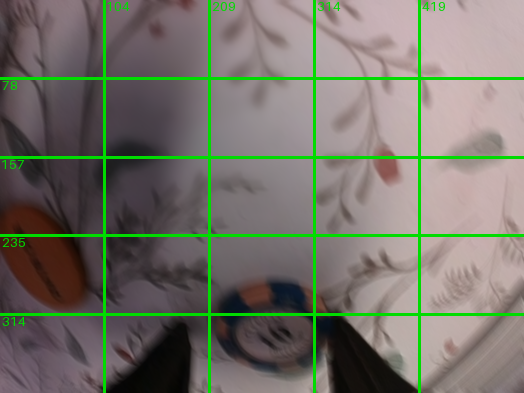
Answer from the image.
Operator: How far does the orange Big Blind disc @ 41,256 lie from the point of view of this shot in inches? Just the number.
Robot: 3.3
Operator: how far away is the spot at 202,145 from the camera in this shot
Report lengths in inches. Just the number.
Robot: 2.8
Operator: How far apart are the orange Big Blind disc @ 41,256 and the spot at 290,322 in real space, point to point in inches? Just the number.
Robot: 3.8
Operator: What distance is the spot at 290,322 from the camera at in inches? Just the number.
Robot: 3.3
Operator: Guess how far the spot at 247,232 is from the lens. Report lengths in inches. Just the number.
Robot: 3.2
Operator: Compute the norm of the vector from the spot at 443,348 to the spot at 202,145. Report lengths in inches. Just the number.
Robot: 5.4
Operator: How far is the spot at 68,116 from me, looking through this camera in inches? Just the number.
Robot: 2.7
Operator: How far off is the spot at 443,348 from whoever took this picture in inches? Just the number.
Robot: 3.9
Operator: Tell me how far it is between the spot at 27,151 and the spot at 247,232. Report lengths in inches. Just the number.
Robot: 3.2
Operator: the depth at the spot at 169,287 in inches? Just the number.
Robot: 3.5
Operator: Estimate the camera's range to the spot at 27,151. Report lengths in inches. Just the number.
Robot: 2.9
